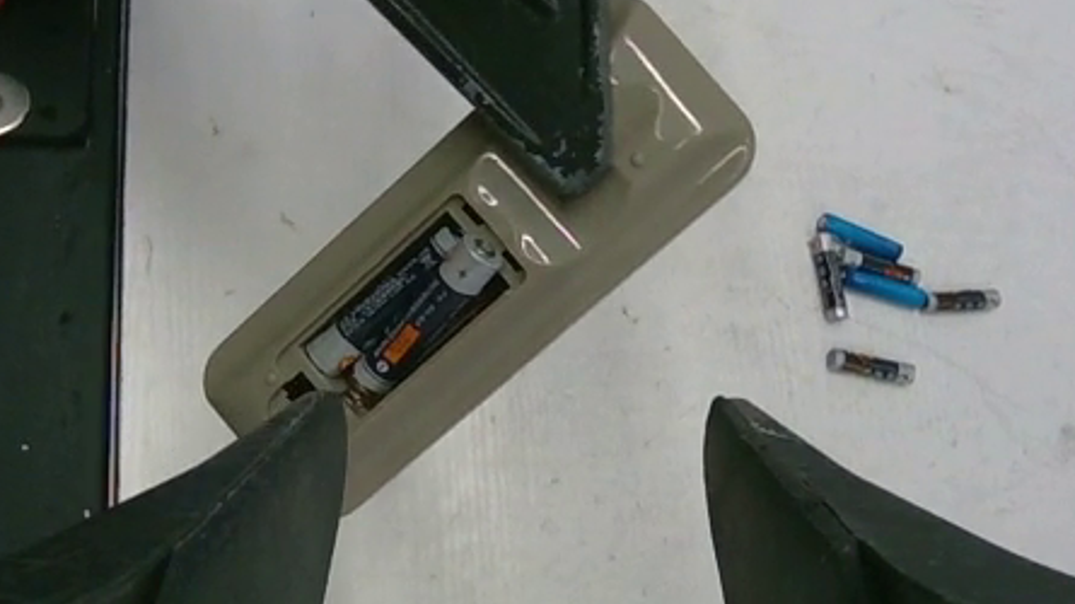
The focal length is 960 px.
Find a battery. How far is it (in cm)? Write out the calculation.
Location: (378, 310)
Edge pixels: (319, 367), (457, 229)
Apparent size = sqrt((457 - 319)**2 + (367 - 229)**2) = 195 px
True size ~ 4.4 cm
Depth = focal length * true size / apparent size = 960 * 4.4 / 195 = 21.7 cm
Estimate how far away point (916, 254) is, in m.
0.478
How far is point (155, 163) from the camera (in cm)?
40.2
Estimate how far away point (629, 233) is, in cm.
19.5
